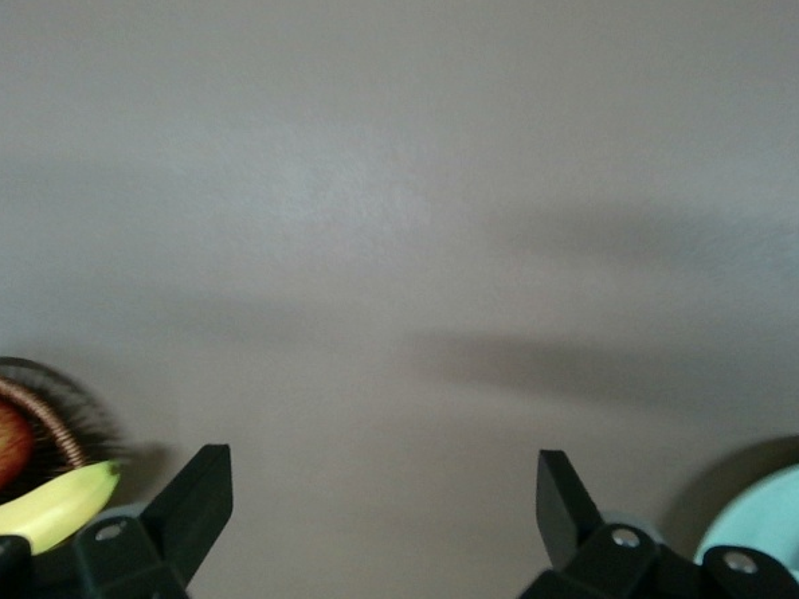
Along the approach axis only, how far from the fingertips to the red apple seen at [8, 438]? 7.1 inches.
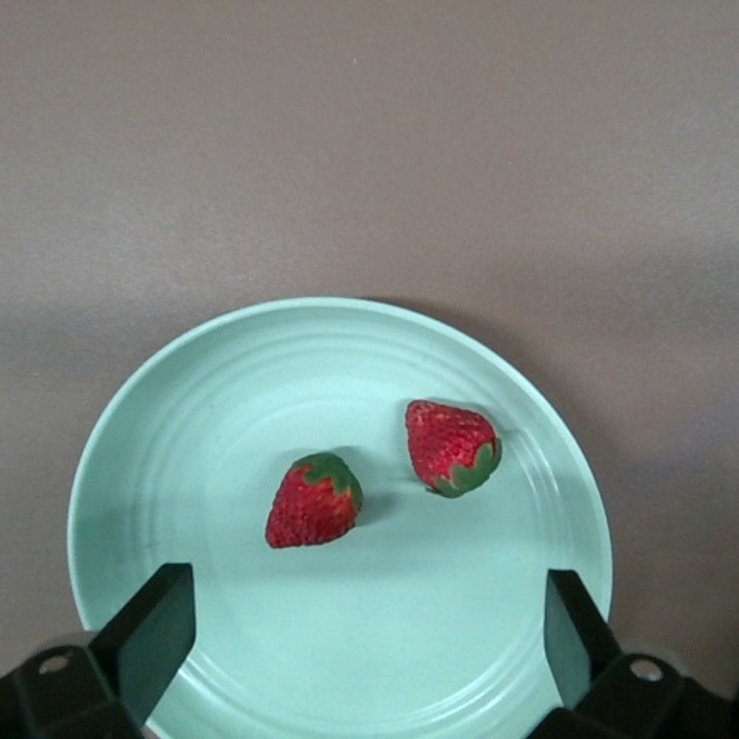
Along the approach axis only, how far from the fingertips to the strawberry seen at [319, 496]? 1.6 inches.
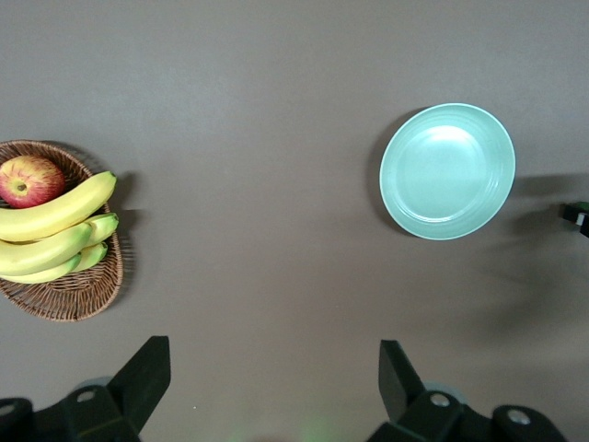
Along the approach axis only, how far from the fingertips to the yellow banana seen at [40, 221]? 11.6 inches.
